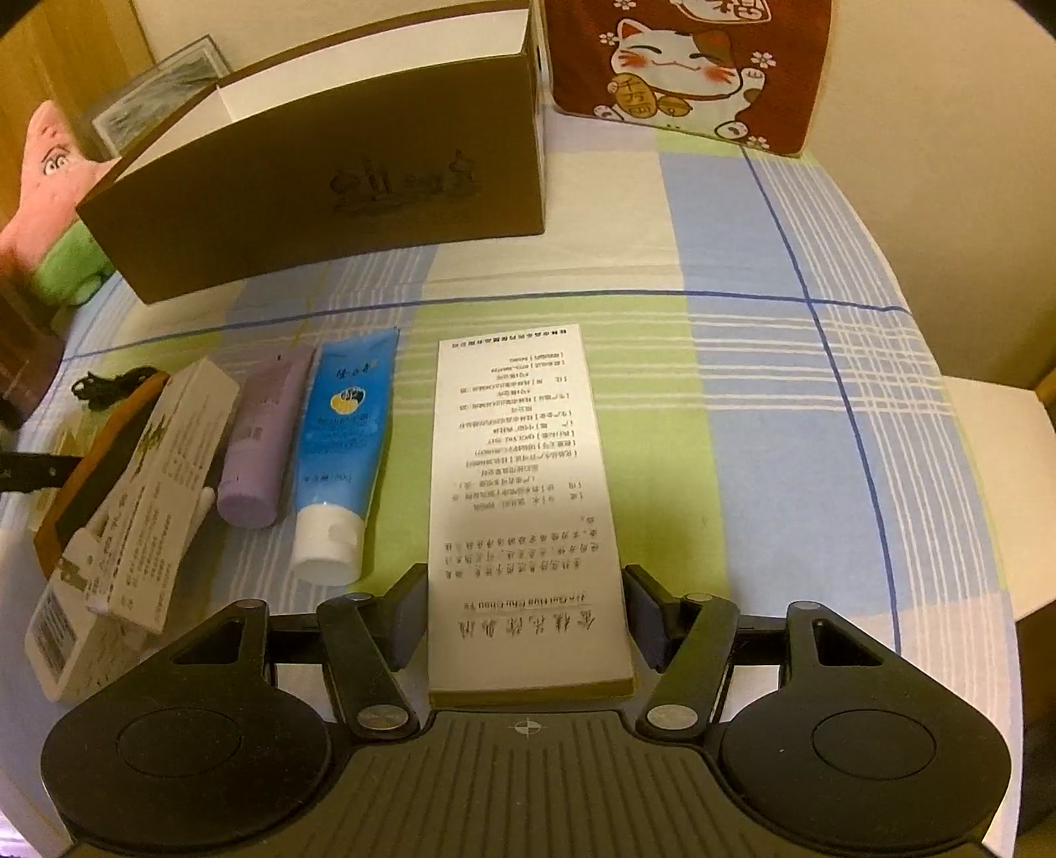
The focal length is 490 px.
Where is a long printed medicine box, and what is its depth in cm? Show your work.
Position in the image: (522, 502)
Opposite edges: (429, 521), (610, 509)
Span in pixels = sqrt((610 - 429)**2 + (521 - 509)**2) = 181 px
Actual span ~ 5.3 cm
Distance = focal length * actual span / span in pixels = 490 * 5.3 / 181 = 14.3 cm
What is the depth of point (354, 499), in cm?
18.5
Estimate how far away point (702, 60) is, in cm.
27.5
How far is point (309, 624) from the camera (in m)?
0.087
